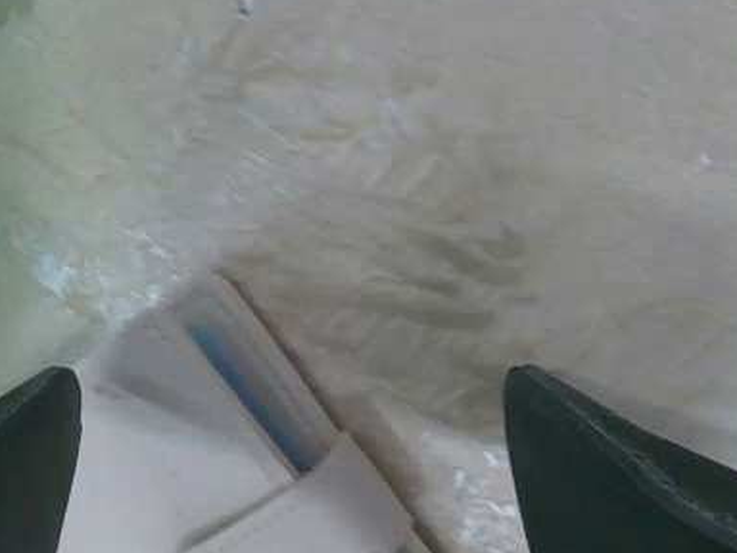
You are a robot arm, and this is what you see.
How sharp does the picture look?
It looks rather soft and blurry, with little fine detail.

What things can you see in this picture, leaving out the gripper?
a pale folded case-like object with a blue strip, and a wrinkled, shiny beige surface

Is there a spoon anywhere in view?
no

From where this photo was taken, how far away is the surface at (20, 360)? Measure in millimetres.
around 184 mm

